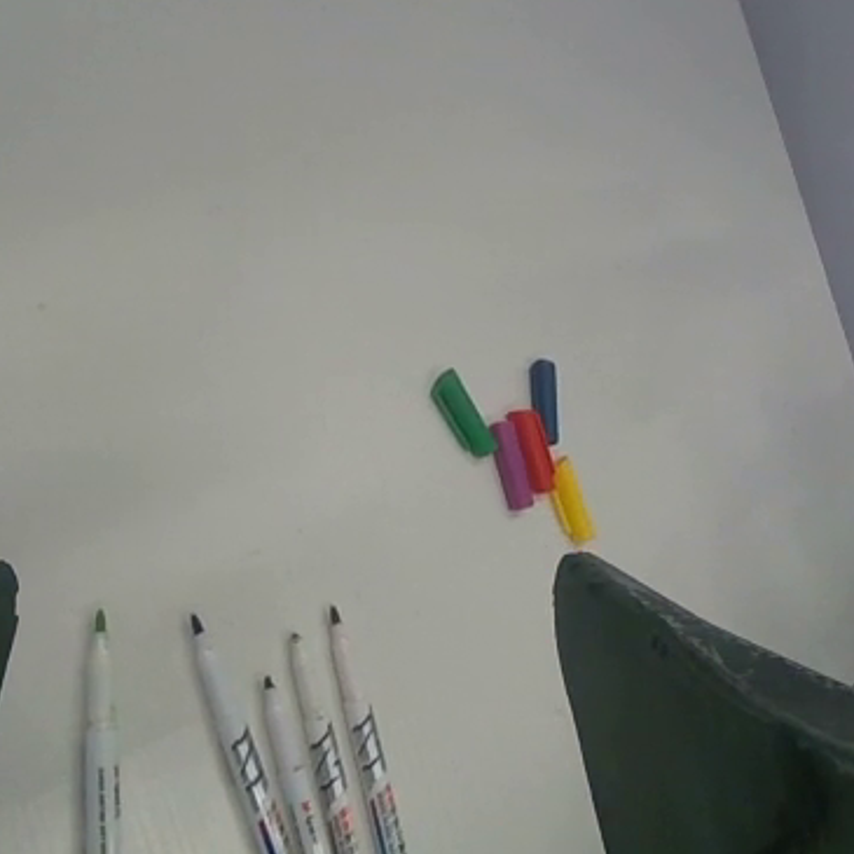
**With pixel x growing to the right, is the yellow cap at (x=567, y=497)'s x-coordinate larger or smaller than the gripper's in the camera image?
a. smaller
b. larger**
b.

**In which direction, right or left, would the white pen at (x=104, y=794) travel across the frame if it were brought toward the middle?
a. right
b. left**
a.

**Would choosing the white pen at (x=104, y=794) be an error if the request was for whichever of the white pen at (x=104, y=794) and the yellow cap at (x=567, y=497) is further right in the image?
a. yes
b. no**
a.

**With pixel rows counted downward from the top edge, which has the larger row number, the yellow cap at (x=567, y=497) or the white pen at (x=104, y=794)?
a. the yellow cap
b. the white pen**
b.

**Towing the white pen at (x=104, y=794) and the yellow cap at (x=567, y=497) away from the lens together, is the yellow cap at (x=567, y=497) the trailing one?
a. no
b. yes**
a.

